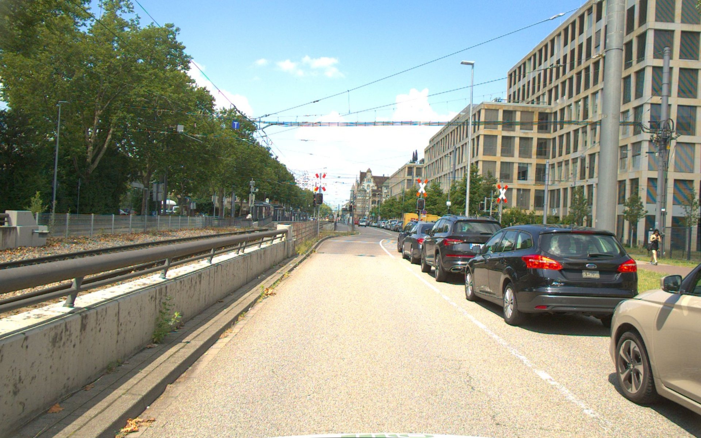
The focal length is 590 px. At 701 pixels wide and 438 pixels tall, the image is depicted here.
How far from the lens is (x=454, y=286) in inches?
545

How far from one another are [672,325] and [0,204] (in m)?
40.1

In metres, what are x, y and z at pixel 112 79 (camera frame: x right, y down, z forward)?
(-20.43, -10.89, 49.46)

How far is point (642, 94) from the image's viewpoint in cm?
6211

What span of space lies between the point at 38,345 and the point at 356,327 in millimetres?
4867

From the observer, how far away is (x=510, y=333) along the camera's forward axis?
8.07m

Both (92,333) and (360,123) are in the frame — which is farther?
(360,123)

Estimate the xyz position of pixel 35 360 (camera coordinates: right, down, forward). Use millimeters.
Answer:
(-2044, 884, 3759)

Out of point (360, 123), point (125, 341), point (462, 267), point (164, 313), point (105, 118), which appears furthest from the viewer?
point (105, 118)

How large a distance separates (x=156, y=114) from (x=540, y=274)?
4524cm

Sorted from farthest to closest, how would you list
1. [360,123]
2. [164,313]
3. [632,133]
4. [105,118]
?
[632,133] > [105,118] > [360,123] > [164,313]

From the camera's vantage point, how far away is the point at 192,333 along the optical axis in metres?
6.91

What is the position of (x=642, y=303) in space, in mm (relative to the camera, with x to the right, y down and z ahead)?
(2500, 732, 5157)

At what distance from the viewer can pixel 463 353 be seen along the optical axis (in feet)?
22.3

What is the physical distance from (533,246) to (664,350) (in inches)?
153

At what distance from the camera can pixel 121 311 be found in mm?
5287

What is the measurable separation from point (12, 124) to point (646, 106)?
57.8 m

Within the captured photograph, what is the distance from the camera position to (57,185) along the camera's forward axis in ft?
142

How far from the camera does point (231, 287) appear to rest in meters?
10.4

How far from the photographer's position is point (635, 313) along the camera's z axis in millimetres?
5209

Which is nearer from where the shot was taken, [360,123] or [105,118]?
[360,123]

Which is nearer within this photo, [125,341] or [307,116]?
[125,341]

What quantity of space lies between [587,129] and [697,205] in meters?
17.9
